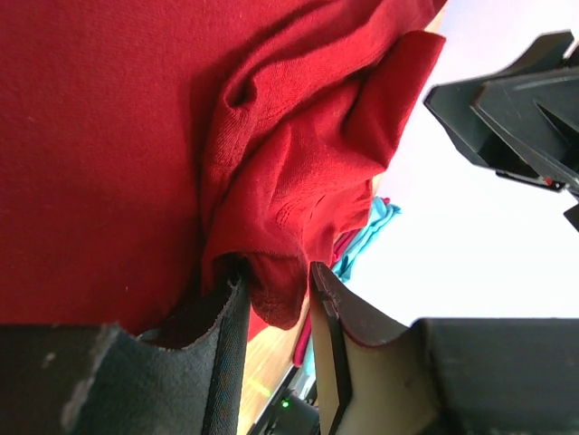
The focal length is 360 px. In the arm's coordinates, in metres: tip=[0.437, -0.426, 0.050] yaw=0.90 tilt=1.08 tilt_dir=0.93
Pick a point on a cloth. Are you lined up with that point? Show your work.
Cloth: at (177, 133)
Where the gripper would land if it went straight down: (232, 240)
Offset right in the image ≈ -0.014 m
Offset up in the image ≈ 0.066 m
Image right, in the arm's axes = (cos(yaw), sin(yaw)) = (cos(0.90), sin(0.90)) = (0.622, 0.783)
Image up, in the arm's axes = (-sin(yaw), cos(yaw)) = (-0.783, 0.622)
Move = offset right × image right + offset up × image up = -0.014 × (0.622, 0.783) + 0.066 × (-0.783, 0.622) = (-0.060, 0.030) m
New position = tip + move = (0.437, -0.426) + (-0.060, 0.030) = (0.377, -0.396) m
Length of the move = √((-0.060)² + 0.030²) = 0.067 m
Lined up (within 0.02 m)? 0.067 ≥ 0.02, so no
